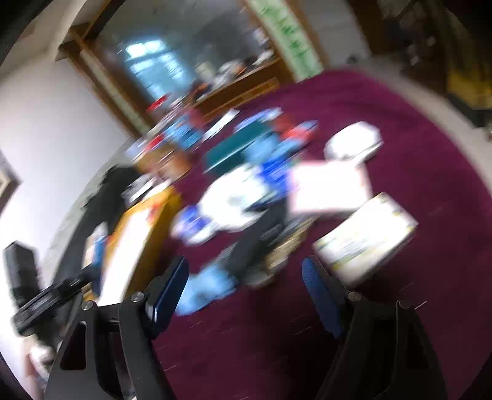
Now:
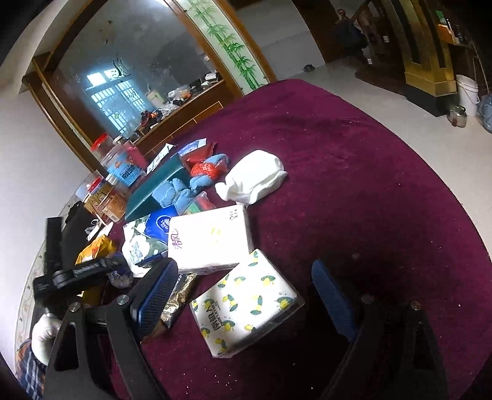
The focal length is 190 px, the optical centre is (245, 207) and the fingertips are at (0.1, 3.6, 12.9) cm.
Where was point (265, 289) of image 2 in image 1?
[396, 219]
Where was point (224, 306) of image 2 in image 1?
[357, 239]
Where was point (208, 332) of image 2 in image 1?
[340, 264]
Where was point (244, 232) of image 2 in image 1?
[362, 183]
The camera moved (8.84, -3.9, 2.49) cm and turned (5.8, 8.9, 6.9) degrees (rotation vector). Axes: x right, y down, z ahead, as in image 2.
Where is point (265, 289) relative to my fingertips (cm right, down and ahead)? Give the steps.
Same point in image 1: (396, 219)
Lens distortion: too large to triangulate
Depth ≈ 11.4 cm
Right of the camera ≈ 1.3 cm
Down from the camera ≈ 5.3 cm
From the fingertips = (right, down, depth) - fingertips = (1.3, 5.3, 11.4) - (0.1, 3.6, 12.9) = (1.2, 1.7, -1.5) cm
Between the fingers? maybe
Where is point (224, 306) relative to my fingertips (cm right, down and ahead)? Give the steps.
Same point in image 1: (357, 239)
Lens distortion: too large to triangulate
Depth ≈ 11.9 cm
Right of the camera ≈ -1.4 cm
Down from the camera ≈ 6.9 cm
From the fingertips = (right, down, depth) - fingertips = (-1.4, 6.9, 11.9) - (0.1, 3.6, 12.9) = (-1.5, 3.3, -1.0) cm
Between the fingers? no
